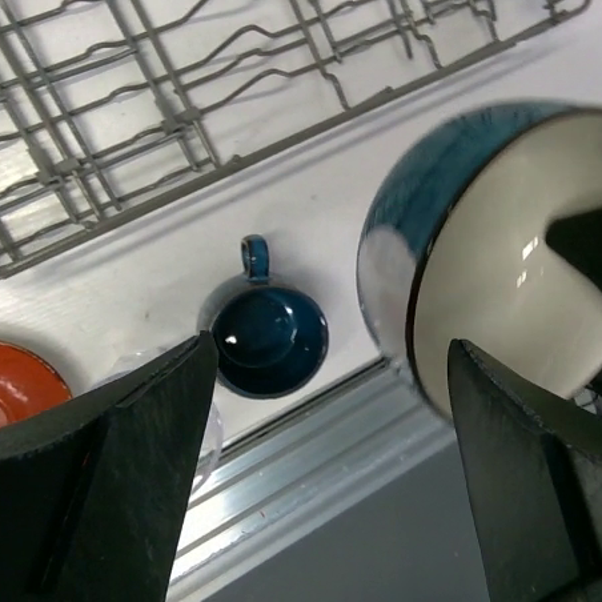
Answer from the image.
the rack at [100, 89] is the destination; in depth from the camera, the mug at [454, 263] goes farther
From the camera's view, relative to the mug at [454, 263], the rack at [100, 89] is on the left.
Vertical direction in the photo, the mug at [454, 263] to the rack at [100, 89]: up.
